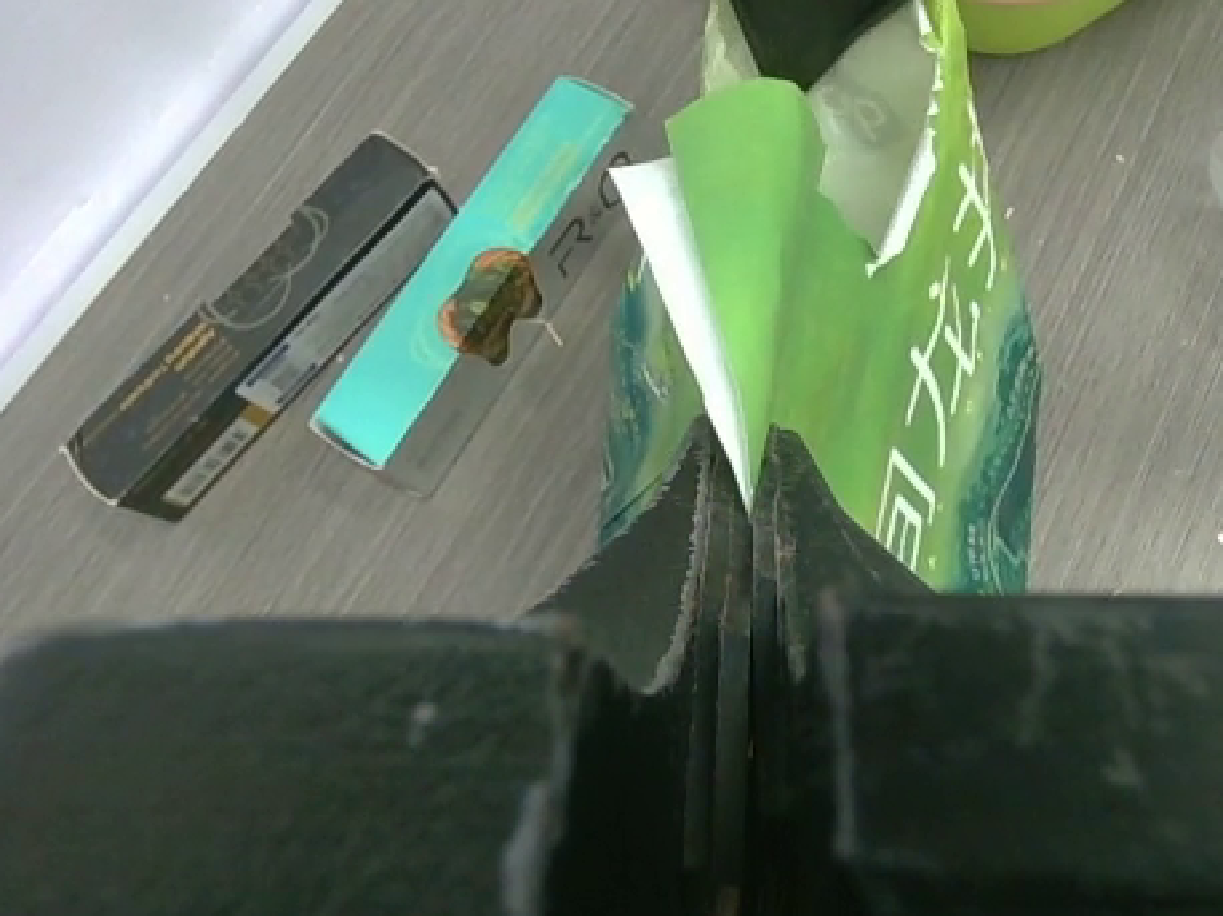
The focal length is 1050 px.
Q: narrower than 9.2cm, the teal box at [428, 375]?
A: yes
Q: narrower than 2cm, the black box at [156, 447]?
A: no
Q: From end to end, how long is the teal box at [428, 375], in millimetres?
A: 186mm
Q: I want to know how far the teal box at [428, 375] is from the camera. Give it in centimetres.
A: 41.9cm
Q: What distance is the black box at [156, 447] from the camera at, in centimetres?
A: 42.2cm
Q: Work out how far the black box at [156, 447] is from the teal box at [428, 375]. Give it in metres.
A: 0.116m
